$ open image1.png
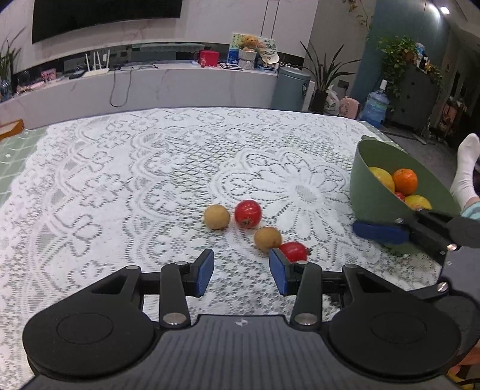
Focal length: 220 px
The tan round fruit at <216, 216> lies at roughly 22.3 centimetres from the camera.
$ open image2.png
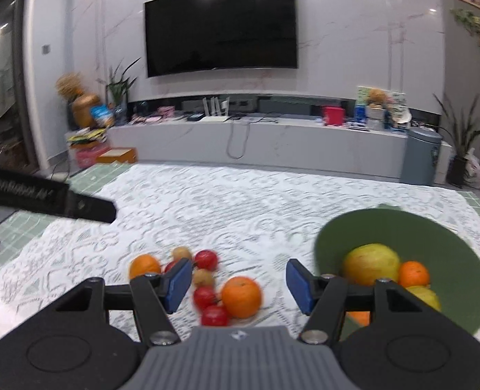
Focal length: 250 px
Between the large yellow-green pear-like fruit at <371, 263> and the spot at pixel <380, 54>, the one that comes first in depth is the large yellow-green pear-like fruit at <371, 263>.
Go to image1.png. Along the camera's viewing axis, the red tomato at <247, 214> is 23.0 centimetres out.
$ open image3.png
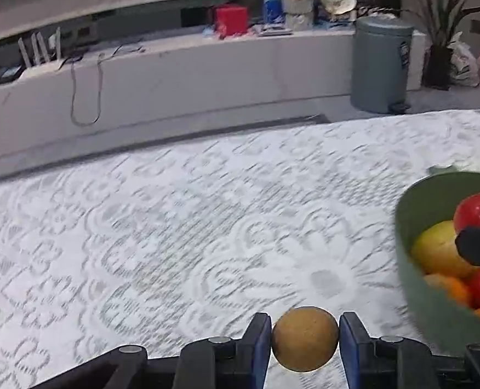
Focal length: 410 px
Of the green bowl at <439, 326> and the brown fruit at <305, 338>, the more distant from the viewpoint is the green bowl.
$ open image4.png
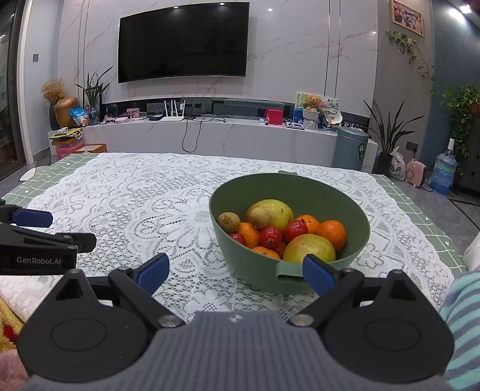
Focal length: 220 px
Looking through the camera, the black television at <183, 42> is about 154.2 centimetres away.
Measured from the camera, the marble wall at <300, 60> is 161.0 centimetres away.
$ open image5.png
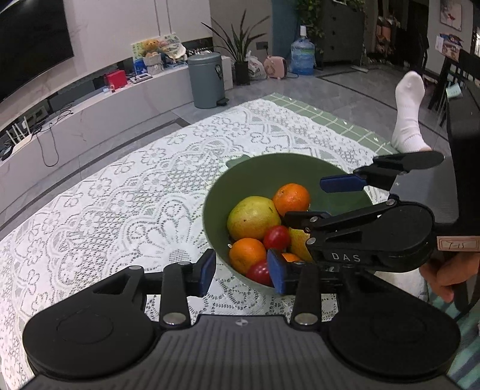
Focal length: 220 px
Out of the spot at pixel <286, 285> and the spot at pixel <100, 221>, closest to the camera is the spot at pixel <286, 285>.
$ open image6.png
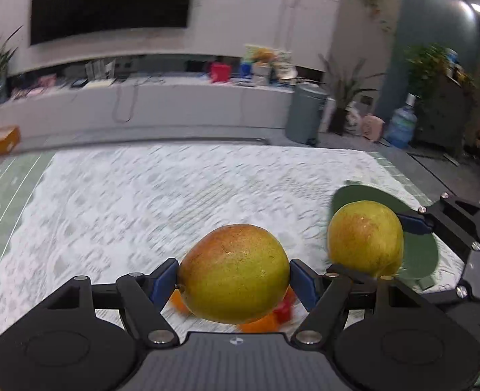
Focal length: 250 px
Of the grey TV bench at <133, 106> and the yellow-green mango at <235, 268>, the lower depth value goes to the yellow-green mango.
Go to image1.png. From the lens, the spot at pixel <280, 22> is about 147.5 centimetres away.
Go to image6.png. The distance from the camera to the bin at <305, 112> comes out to 164.8 centimetres.
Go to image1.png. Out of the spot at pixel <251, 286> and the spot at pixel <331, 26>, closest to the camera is the spot at pixel <251, 286>.
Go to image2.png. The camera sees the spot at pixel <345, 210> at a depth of 44.2 centimetres.
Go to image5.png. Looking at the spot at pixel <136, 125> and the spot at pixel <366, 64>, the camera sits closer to the spot at pixel <136, 125>.
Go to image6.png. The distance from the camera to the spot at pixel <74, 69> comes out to 142.8 centimetres.
